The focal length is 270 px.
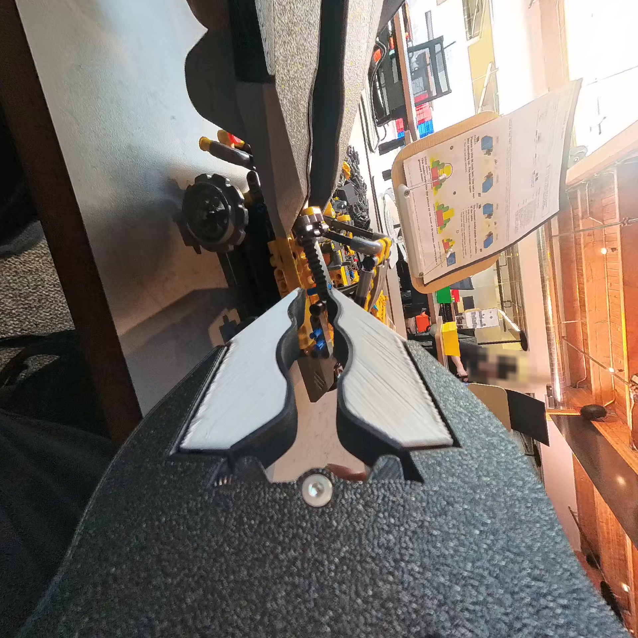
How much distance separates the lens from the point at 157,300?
13.3cm

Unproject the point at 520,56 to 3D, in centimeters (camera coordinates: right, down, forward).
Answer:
(335.8, -438.5, 446.8)

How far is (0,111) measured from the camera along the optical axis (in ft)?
0.34

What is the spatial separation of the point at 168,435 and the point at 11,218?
27.0 cm

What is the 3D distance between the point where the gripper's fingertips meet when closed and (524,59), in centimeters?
700.8

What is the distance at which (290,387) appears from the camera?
7.9 centimetres

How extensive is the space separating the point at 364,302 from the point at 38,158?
0.523ft

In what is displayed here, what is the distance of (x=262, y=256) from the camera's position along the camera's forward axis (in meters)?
0.17

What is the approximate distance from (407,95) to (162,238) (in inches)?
80.56

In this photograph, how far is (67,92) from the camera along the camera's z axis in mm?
109

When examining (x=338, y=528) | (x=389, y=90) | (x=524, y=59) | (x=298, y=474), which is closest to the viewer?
(x=338, y=528)

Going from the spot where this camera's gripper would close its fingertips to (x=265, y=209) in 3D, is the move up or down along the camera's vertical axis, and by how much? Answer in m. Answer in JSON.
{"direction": "up", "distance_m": 0.051}

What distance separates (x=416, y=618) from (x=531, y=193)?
84.1 cm

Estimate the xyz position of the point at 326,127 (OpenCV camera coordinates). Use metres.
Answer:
(0.004, -0.091, 0.126)

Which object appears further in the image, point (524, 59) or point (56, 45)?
point (524, 59)

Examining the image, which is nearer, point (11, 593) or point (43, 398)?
point (11, 593)

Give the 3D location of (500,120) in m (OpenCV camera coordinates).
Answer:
(0.351, -0.383, 0.517)

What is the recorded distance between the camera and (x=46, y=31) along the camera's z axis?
10.5 centimetres

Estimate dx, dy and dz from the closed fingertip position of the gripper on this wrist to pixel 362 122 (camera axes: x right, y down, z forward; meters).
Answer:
(0.099, -0.431, 0.452)

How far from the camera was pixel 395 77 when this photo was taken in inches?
67.59

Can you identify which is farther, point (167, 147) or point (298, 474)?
point (298, 474)

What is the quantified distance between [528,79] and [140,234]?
694.4 cm

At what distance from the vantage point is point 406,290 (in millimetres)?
2494

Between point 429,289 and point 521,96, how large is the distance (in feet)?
20.60

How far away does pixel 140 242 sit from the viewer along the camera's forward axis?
12.9 centimetres

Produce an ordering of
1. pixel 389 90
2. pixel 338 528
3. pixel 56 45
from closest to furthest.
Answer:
pixel 338 528 → pixel 56 45 → pixel 389 90

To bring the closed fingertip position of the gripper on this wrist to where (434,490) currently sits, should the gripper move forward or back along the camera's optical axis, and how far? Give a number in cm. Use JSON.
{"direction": "back", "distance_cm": 10.1}
